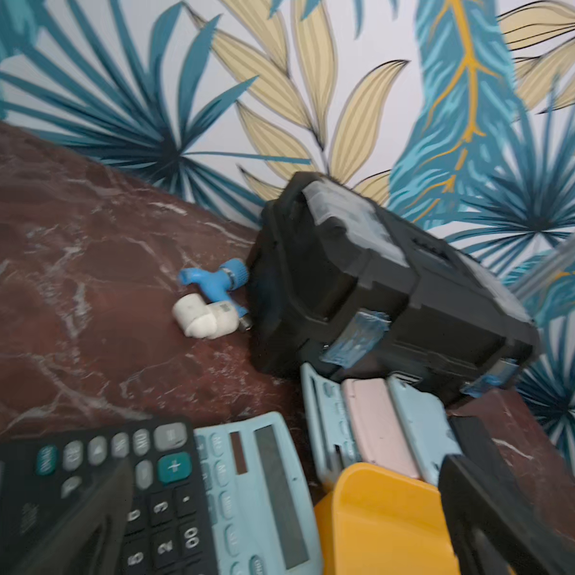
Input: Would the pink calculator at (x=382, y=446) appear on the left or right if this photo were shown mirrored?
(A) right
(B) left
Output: (B) left
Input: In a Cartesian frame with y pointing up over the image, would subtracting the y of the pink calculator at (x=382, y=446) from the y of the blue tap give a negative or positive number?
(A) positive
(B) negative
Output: (A) positive
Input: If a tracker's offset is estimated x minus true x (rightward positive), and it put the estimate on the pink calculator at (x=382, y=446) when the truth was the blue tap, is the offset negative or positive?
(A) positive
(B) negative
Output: (A) positive
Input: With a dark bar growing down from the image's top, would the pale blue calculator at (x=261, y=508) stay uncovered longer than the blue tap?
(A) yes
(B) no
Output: (A) yes
